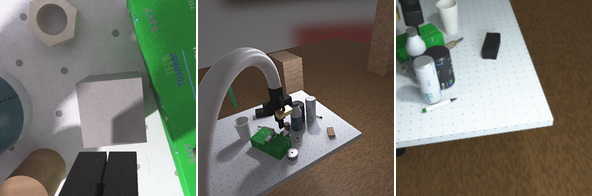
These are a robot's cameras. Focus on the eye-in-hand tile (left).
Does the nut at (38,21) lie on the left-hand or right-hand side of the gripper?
For the nut at (38,21), it's left.
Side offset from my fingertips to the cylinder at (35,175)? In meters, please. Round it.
That's 0.04 m to the left.
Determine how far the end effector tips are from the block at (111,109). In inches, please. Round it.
Around 1 in, I'd say.
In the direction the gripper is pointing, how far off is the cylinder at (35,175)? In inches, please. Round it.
Approximately 1 in.
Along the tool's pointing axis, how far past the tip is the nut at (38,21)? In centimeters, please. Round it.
Looks like 5 cm.
